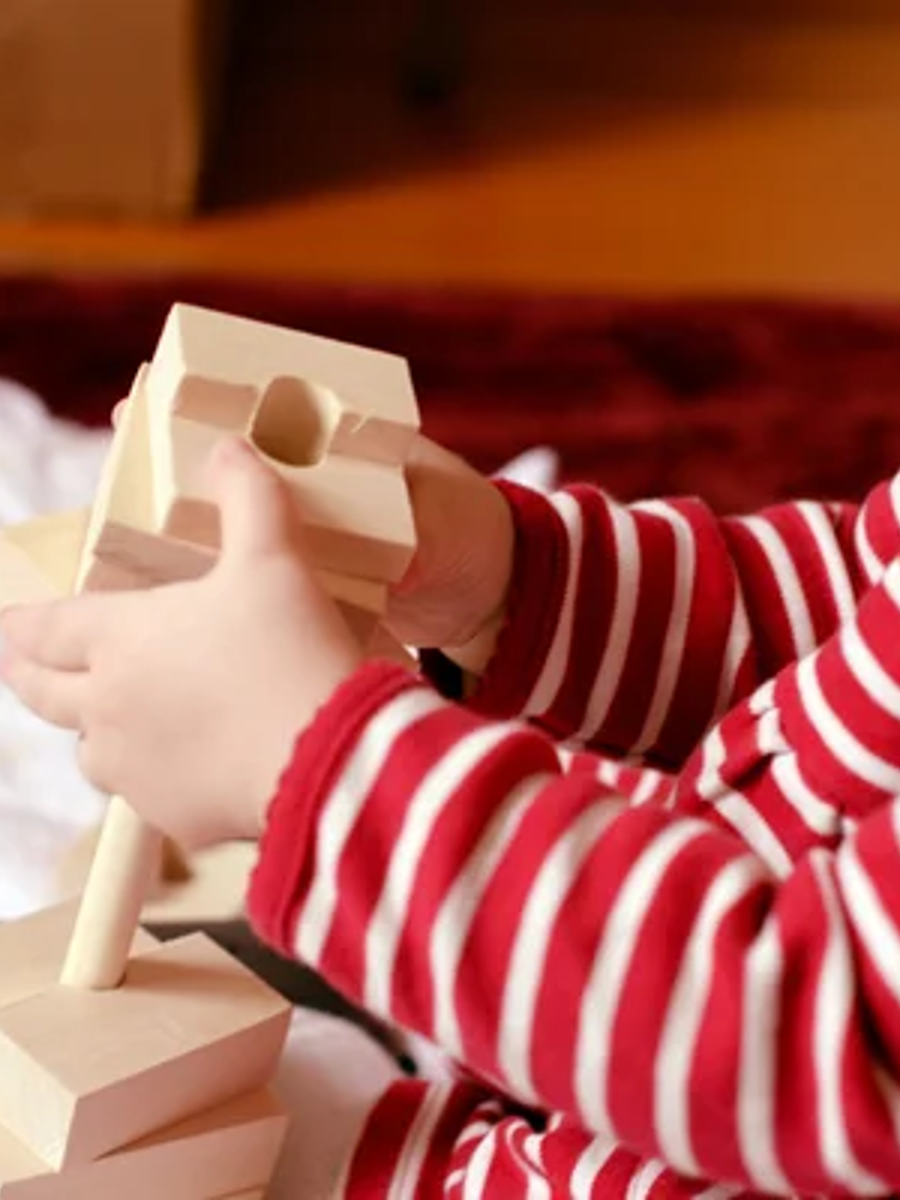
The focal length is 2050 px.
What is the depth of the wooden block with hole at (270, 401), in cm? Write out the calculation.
Opposite edges: (99, 514), (413, 514)
Actual size ≈ 7.7 cm
Size in pixels = 413 − 99 = 314 px
Depth = focal length × actual size ÷ size in pixels = 2050 × 7.7 ÷ 314 = 50.3 cm
